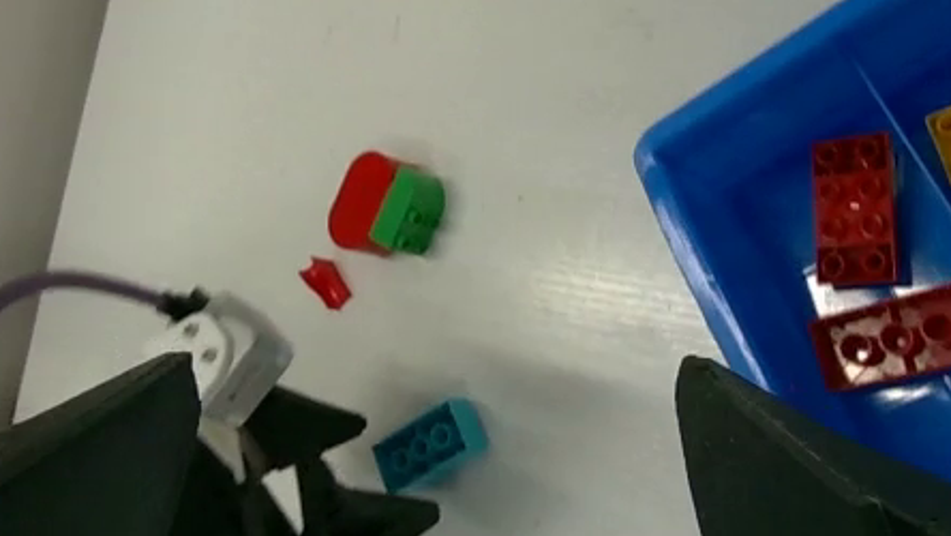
Horizontal position check: is the green lego at (412, 209) right or left of the red lego at (922, 335) in the image? left
The red lego at (922, 335) doesn't move. Which direction in the frame, up or down, does the green lego at (412, 209) have to travel to reach it? down
To end up at the red lego at (922, 335), does the green lego at (412, 209) have to move farther from the camera or closer to it? closer
